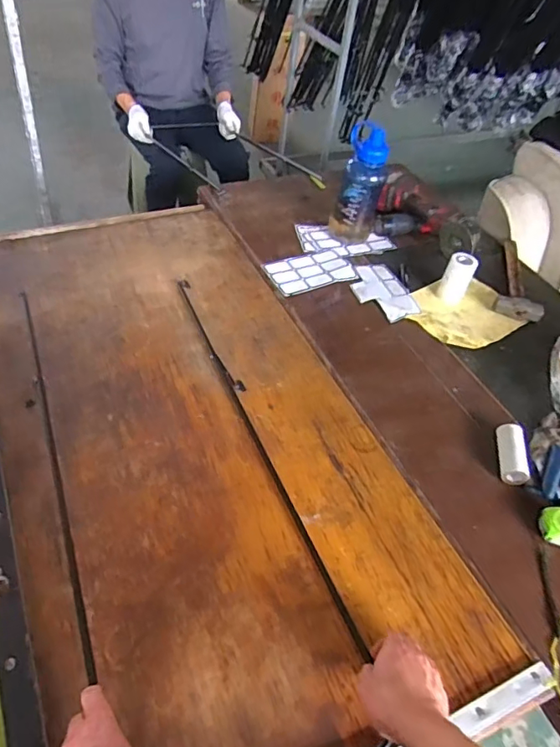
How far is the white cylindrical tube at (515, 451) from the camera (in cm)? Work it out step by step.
Opposite edges: (509, 423), (516, 486)
Actual span ≈ 10.5 cm
Apparent span = √((516 − 509)² + (486 − 423)²) = 63 px
Focal length ≈ 530 px
Distance = focal length × actual span ÷ apparent span = 530 × 10.5 ÷ 63 = 88.3 cm
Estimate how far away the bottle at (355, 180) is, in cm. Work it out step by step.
Opposite edges: (377, 124), (347, 241)
Actual span ≈ 28.7 cm
Apparent span = √((377 − 347)² + (241 − 124)²) = 121 px
Distance = focal length × actual span ÷ apparent span = 530 × 28.7 ÷ 121 = 125.7 cm
